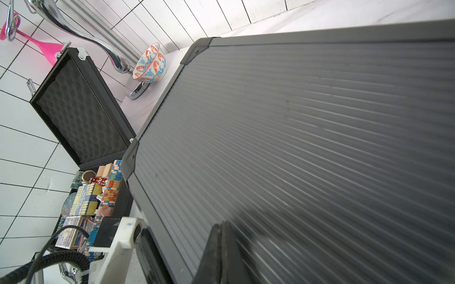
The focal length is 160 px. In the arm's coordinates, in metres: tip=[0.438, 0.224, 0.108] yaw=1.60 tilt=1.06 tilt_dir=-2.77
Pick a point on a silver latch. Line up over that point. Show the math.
Silver latch: at (83, 54)
Spot straight below the gripper: (230, 234)
Gap right in the image ≈ -0.284 m
Gap up in the image ≈ 0.287 m
Image right, in the arm's axes = (cos(yaw), sin(yaw)) = (cos(1.60), sin(1.60)) = (-0.029, 1.000)
Image up, in the arm's axes = (-sin(yaw), cos(yaw)) = (-1.000, -0.029)
Move = gap right × image right + gap up × image up = -0.284 × (-0.029, 1.000) + 0.287 × (-1.000, -0.029) = (-0.279, -0.292) m
New position = tip + move = (0.438, 0.224) + (-0.279, -0.292) = (0.159, -0.068) m
Distance to move = √((-0.279)² + (-0.292)²) = 0.404 m
Lined up before the move (within 0.02 m)? 0.404 ≥ 0.02, so no
